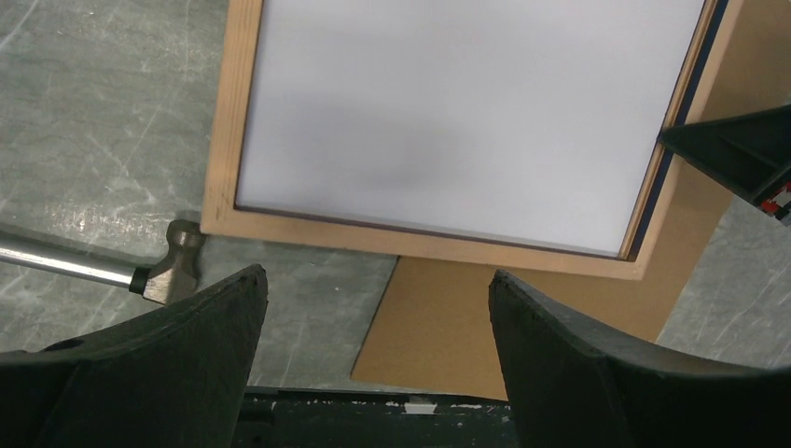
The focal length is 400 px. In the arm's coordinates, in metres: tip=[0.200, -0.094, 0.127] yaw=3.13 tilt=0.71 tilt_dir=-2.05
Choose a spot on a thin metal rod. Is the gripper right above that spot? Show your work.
Thin metal rod: pixel (23, 252)
Spot straight below the gripper: (319, 208)
Offset right in the image ≈ -0.154 m
Offset up in the image ≈ -0.013 m
Image right, in the arm's axes = (cos(yaw), sin(yaw)) = (cos(3.13), sin(3.13)) = (-1.000, 0.012)
Image up, in the arm's axes = (-sin(yaw), cos(yaw)) = (-0.012, -1.000)
Move = offset right * image right + offset up * image up = -0.154 * (-1.000, 0.012) + (-0.013) * (-0.012, -1.000) = (0.154, 0.011) m
Target = tip + move = (0.200, -0.094) + (0.154, 0.011) = (0.354, -0.083) m
Length of the move = sqrt(0.154^2 + 0.011^2) = 0.154 m
Lined up (within 0.02 m)? 0.154 >= 0.02, so no
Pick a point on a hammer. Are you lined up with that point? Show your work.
Hammer: pixel (163, 282)
Spot straight below the gripper: (319, 208)
Offset right in the image ≈ -0.091 m
Offset up in the image ≈ -0.035 m
Image right, in the arm's axes = (cos(yaw), sin(yaw)) = (cos(3.13), sin(3.13)) = (-1.000, 0.012)
Image up, in the arm's axes = (-sin(yaw), cos(yaw)) = (-0.012, -1.000)
Move = offset right * image right + offset up * image up = -0.091 * (-1.000, 0.012) + (-0.035) * (-0.012, -1.000) = (0.091, 0.034) m
Target = tip + move = (0.200, -0.094) + (0.091, 0.034) = (0.291, -0.060) m
Length of the move = sqrt(0.091^2 + 0.034^2) = 0.097 m
Lined up (within 0.02 m)? 0.097 >= 0.02, so no
